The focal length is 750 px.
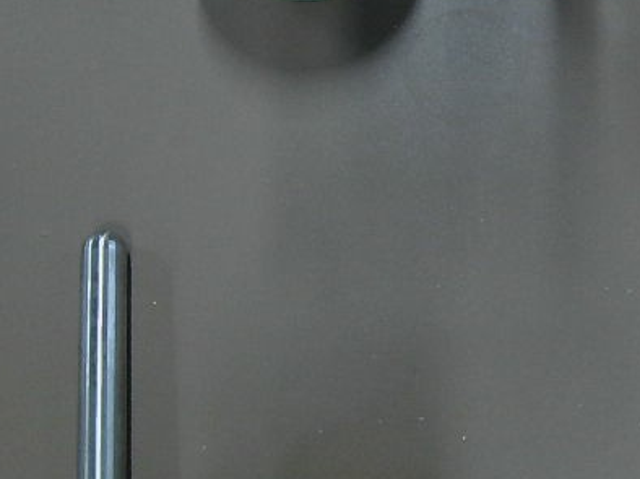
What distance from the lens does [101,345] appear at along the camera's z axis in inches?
16.46

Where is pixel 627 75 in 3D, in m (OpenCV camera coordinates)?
(0.172, -0.092, 0.410)

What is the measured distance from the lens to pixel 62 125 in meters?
0.47

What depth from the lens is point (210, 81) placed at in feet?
1.49

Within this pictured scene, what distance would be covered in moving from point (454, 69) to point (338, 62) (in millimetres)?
67

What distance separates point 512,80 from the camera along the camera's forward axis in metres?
0.42

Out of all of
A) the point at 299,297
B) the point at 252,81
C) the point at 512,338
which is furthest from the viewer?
the point at 252,81

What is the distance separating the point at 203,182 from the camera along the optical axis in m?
0.45

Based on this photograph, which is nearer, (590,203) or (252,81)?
(590,203)

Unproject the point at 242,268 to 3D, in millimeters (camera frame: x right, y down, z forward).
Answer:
(-43, 17, 431)

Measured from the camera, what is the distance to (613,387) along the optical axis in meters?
0.38

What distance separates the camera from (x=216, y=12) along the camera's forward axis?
463 millimetres

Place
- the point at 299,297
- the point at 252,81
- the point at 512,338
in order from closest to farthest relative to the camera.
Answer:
the point at 512,338 → the point at 299,297 → the point at 252,81

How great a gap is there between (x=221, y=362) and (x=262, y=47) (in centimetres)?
18.6

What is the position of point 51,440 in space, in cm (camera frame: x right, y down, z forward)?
(-14.9, 11.3, 43.3)

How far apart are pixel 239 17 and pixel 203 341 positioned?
194 millimetres

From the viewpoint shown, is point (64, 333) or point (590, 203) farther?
point (64, 333)

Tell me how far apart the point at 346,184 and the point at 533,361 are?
14.3 centimetres

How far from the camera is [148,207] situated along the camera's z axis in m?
0.45

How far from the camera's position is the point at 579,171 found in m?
0.41

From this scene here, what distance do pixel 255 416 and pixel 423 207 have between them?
148 millimetres

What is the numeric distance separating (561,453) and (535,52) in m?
0.22

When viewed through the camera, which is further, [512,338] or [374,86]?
[374,86]
